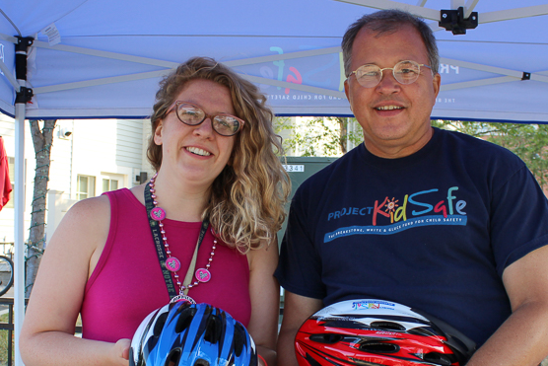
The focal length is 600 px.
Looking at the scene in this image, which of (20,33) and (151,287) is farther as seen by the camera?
(20,33)

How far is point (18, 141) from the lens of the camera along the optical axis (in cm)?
403

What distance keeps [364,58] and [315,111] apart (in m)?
2.33

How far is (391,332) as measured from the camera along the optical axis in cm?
175

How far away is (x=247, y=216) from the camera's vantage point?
208cm

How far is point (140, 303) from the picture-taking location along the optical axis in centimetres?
189

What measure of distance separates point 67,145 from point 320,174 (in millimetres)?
15563

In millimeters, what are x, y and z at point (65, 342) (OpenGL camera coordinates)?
(-640, -489, -1789)

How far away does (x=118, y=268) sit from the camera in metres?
1.92

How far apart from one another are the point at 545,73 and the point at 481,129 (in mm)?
15146

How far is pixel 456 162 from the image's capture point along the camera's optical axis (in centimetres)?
203

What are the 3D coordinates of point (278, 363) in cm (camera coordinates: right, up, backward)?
(2, -64, -212)

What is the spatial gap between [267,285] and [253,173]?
0.40m

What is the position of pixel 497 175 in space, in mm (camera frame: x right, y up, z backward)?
(703, 23, -1952)

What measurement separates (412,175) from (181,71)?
0.88 meters

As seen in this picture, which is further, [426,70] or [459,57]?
[459,57]

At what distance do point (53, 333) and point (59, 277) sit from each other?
18 cm

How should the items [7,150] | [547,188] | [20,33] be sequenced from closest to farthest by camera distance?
[20,33] < [7,150] < [547,188]

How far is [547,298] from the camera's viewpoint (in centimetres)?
178

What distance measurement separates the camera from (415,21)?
2.14m

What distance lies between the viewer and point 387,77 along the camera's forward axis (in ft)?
6.77

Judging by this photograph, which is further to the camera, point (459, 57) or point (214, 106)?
point (459, 57)

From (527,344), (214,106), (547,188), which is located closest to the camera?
(527,344)
